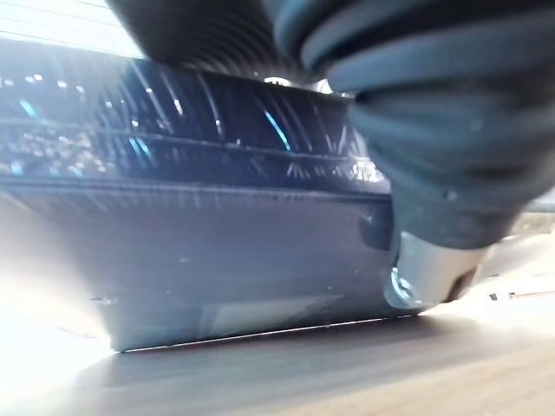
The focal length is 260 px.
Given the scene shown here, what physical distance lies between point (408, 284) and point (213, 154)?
87 millimetres

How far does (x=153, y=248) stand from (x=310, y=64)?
71mm

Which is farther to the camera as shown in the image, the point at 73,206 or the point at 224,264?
the point at 224,264

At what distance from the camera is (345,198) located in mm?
78

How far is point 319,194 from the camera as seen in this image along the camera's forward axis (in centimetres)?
7.5

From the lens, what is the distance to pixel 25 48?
2.57 inches

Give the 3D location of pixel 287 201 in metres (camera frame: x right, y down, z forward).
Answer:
(0.001, -0.004, 0.074)

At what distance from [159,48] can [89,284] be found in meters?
0.08

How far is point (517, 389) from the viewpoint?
62mm

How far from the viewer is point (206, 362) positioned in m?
0.11

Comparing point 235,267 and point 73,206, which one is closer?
point 73,206

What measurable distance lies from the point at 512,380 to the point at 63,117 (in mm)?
131

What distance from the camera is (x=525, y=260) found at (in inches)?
5.90

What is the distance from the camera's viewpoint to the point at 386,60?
0.06 m

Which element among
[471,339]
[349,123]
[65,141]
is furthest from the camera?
[471,339]

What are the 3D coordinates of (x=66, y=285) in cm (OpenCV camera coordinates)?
(-7.9, 2.5, 9.5)

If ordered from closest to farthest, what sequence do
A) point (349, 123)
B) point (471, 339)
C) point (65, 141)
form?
1. point (65, 141)
2. point (349, 123)
3. point (471, 339)

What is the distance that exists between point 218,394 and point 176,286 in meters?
0.04

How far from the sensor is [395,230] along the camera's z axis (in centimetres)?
8.8

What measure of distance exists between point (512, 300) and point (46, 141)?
0.888 ft

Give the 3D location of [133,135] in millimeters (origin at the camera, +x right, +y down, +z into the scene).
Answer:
(-39, -21, 68)

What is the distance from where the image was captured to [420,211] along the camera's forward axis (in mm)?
75

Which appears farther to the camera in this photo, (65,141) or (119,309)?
(119,309)
